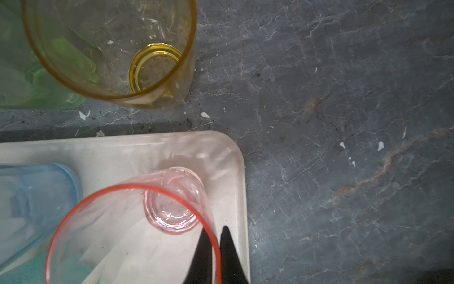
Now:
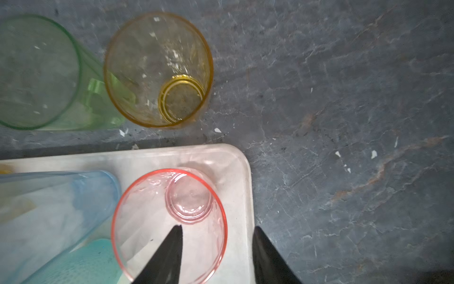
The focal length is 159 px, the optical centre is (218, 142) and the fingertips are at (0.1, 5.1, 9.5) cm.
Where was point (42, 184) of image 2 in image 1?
out of view
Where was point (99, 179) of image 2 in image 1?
[51, 175]
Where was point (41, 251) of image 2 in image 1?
out of view
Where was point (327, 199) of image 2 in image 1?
[329, 196]
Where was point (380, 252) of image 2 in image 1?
[382, 253]
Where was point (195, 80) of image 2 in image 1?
[176, 49]
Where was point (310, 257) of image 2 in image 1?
[308, 261]
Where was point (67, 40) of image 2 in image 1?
out of view
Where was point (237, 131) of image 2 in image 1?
[228, 116]
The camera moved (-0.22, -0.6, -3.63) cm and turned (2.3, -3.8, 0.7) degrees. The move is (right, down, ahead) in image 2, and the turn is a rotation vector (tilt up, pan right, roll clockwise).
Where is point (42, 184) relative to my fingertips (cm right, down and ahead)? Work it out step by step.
In image 1: out of view, so can't triangulate
Depth ≈ 12.0 cm
Right of the camera ≈ -13.3 cm
Down from the camera ≈ 2.9 cm
From the fingertips = (right, down, depth) - fingertips = (-13.3, 2.9, 12.0) - (0.1, 5.1, 9.5) = (-13.4, -2.2, 2.5) cm
Between the fingers? no
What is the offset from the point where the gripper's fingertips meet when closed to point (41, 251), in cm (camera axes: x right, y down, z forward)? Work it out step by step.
In image 1: out of view, so can't triangulate
Depth ≈ 10.5 cm
Right of the camera ≈ -11.8 cm
Down from the camera ≈ 6.8 cm
From the fingertips = (right, down, depth) - fingertips = (-11.8, 6.8, 10.5) - (0.1, 5.1, 9.5) = (-11.9, 1.7, 1.0) cm
Between the fingers? no
